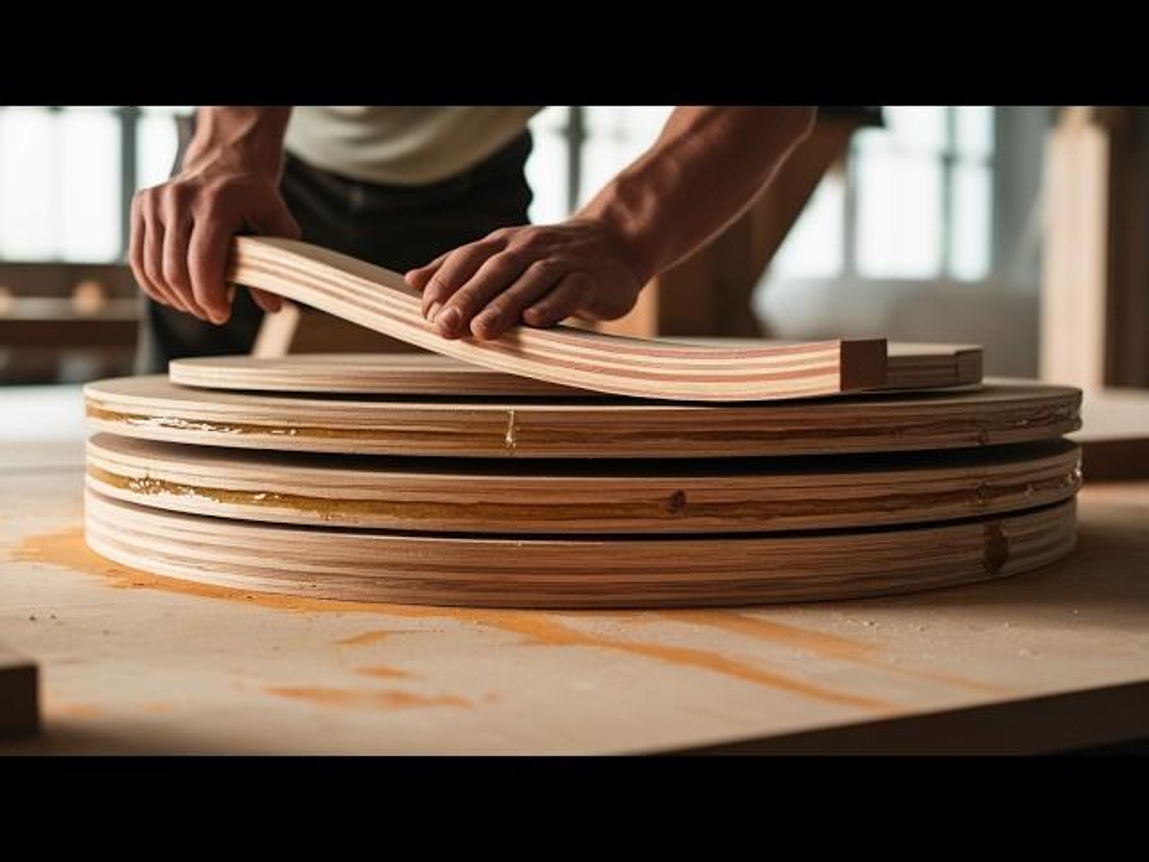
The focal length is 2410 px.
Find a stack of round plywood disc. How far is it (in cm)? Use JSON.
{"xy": [568, 487], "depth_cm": 147.8}
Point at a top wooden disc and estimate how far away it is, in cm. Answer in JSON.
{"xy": [587, 419], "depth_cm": 149.1}
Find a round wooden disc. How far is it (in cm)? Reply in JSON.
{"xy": [584, 485], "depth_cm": 147.8}
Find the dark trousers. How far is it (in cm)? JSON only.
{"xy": [356, 234], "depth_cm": 262.7}
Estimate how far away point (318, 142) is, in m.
2.60
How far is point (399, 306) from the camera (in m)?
1.65
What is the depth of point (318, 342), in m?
2.73
